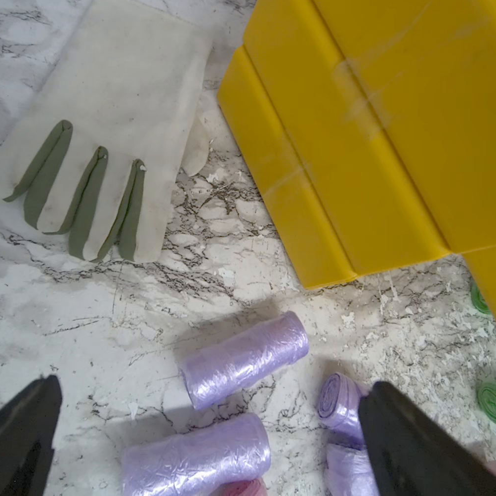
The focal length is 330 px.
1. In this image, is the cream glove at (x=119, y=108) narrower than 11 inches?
Yep.
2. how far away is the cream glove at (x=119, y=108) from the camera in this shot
31.1 centimetres.
